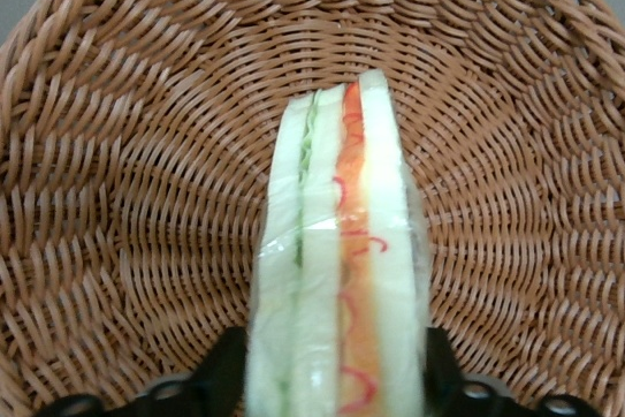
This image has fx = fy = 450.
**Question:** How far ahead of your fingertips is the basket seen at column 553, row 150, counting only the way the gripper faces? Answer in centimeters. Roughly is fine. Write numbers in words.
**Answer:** six centimetres

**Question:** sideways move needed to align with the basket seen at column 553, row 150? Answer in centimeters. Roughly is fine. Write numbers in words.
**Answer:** ten centimetres to the right

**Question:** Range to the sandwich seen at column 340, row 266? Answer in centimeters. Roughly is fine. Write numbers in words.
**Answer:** fourteen centimetres

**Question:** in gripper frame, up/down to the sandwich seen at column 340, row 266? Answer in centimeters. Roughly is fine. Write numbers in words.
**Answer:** four centimetres up

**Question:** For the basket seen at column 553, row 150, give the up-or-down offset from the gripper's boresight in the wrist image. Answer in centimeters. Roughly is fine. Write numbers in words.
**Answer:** seven centimetres up

